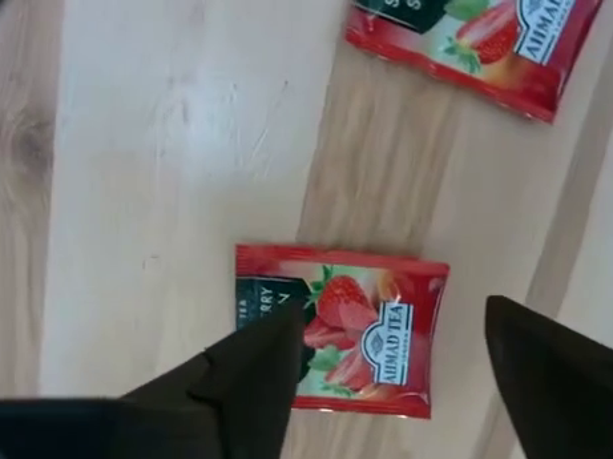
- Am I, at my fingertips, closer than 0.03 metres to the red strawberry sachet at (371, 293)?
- No
